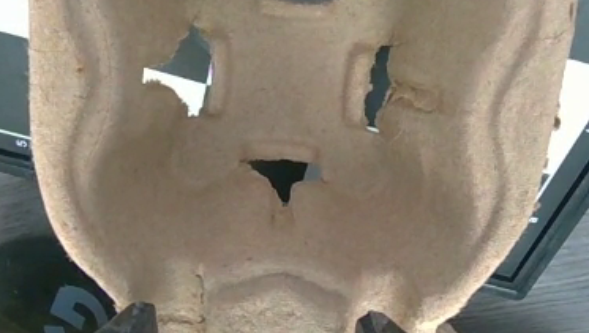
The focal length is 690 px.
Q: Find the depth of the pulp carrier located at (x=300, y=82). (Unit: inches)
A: 6.3 in.
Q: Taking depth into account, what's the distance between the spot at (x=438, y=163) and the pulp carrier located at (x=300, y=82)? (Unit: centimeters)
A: 3.7 cm.
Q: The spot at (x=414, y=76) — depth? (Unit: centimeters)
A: 15.3 cm.
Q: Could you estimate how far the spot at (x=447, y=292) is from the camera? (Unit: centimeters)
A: 14.2 cm.
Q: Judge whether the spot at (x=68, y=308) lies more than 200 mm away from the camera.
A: Yes.
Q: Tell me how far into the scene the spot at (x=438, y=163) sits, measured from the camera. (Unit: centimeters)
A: 14.9 cm.
